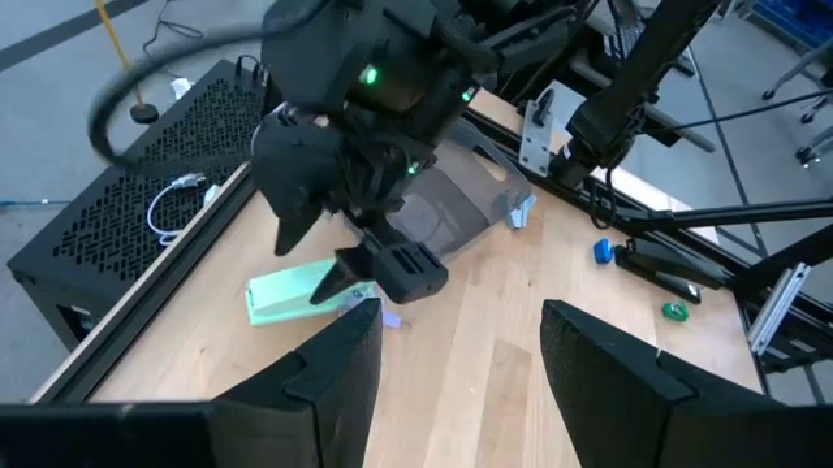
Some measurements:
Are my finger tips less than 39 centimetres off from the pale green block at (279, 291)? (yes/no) Yes.
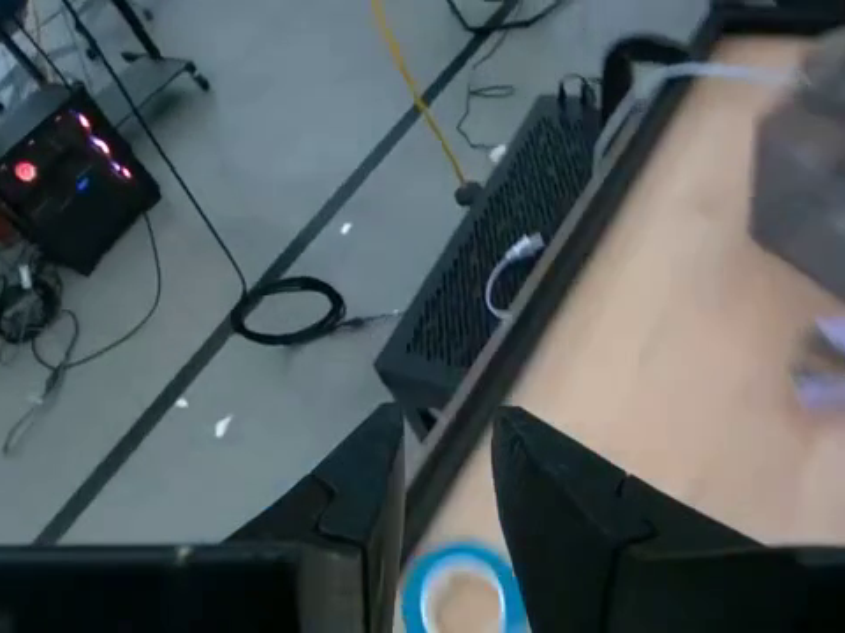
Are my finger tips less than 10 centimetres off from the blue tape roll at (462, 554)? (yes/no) No.
